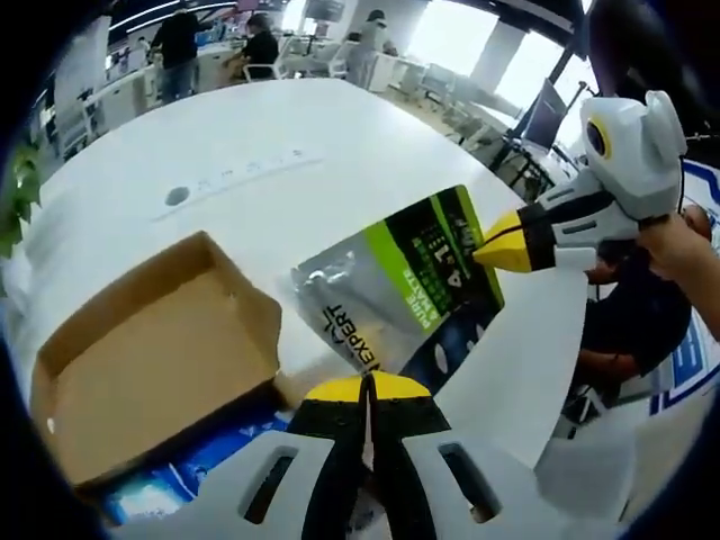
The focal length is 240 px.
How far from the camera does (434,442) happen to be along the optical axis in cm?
5.3

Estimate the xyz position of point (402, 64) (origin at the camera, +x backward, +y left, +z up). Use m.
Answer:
(-3.141, -0.612, 3.722)

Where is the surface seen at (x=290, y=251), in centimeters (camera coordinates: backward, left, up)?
(-25.5, 8.7, 1.8)

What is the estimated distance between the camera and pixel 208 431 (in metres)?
0.10

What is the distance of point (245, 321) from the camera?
13.5 cm

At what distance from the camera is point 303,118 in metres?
0.45

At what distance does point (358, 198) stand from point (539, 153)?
0.68 metres

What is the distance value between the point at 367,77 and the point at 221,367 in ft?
12.10

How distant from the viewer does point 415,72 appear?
10.504 ft

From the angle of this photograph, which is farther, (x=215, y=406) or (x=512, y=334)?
(x=512, y=334)

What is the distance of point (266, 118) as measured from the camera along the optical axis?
0.42m

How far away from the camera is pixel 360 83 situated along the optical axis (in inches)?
100.99

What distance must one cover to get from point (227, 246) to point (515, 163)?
2.27m

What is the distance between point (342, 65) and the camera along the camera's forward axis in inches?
83.99

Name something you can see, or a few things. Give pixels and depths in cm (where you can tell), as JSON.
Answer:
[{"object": "soft pouch", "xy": [394, 287], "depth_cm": 13.9}, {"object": "cardboard shoe box", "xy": [147, 349]}]

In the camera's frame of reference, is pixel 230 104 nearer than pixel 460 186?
No

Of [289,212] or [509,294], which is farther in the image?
[509,294]

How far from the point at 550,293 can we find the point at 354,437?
450 mm
